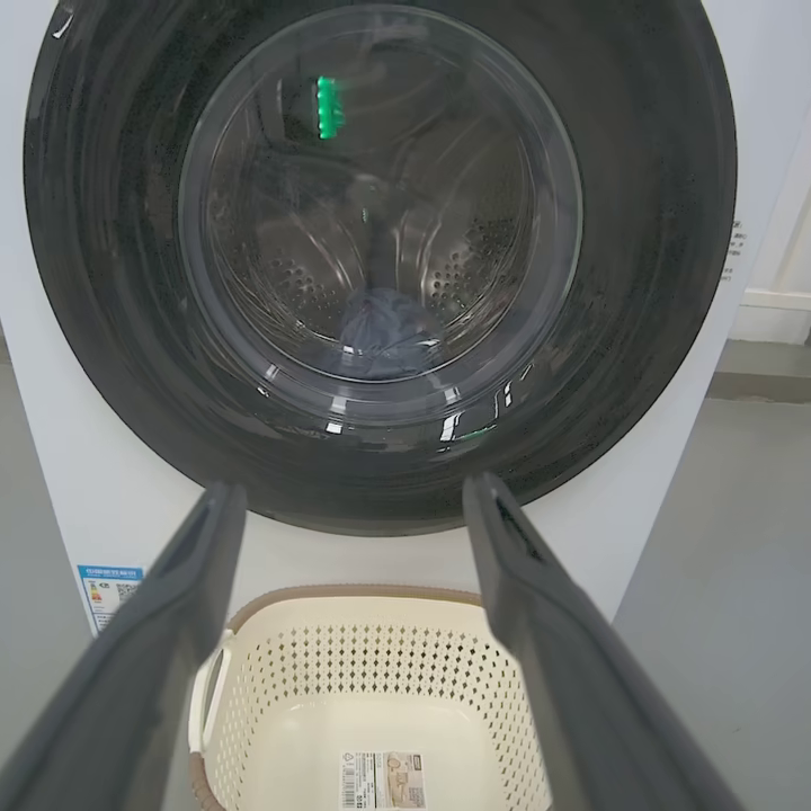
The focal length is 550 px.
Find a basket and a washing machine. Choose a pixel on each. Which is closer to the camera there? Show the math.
Basket: at (358, 677), depth ~ 57.1 cm
Washing machine: at (368, 223), depth ~ 43.3 cm
Depths: 43.3 < 57.1
Answer: washing machine
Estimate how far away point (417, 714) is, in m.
0.562
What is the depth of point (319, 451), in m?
0.463
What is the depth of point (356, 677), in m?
0.571
